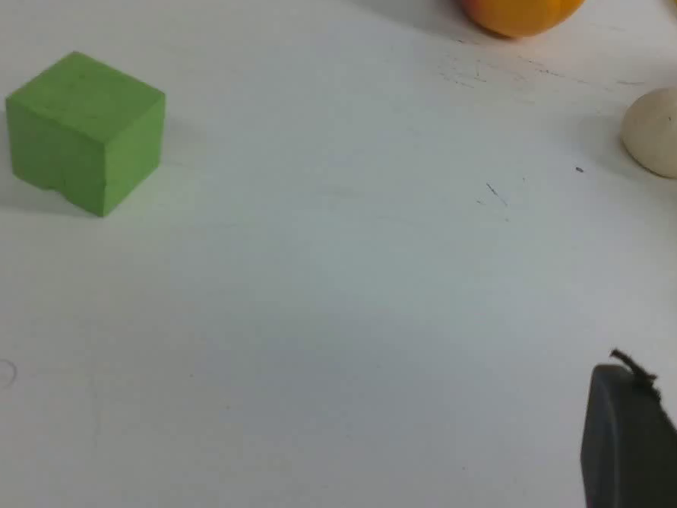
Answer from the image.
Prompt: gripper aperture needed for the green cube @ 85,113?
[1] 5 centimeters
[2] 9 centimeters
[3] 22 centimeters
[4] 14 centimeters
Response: 1

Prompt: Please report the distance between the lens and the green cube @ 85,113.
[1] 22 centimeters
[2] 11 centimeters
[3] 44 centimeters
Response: 1

